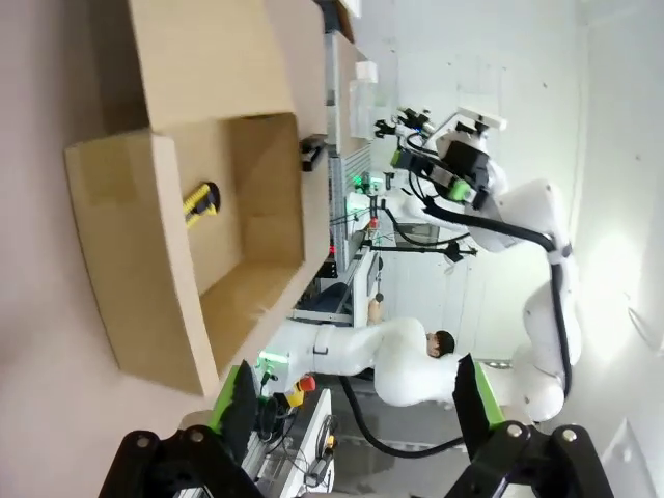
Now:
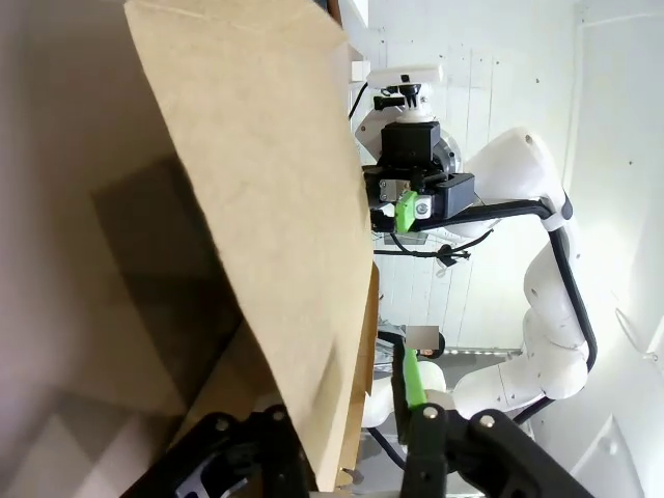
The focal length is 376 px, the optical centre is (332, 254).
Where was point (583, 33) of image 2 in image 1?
[587, 37]
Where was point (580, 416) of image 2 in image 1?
[594, 423]
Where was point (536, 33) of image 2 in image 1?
[541, 39]
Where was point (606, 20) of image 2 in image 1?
[607, 20]
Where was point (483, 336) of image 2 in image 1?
[498, 347]
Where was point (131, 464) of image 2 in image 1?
[50, 137]
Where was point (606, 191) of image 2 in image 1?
[615, 190]
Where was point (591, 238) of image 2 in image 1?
[603, 239]
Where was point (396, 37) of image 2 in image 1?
[405, 47]
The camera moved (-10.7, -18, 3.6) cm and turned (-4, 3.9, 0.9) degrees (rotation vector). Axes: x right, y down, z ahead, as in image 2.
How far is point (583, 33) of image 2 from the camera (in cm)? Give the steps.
Match in image 1: (587, 37)
Lens distortion: too large to triangulate
Depth by eye ~ 211.9 cm
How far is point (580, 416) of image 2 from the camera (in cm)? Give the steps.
Match in image 1: (594, 423)
Lens distortion: too large to triangulate
Depth by eye ~ 224.9 cm
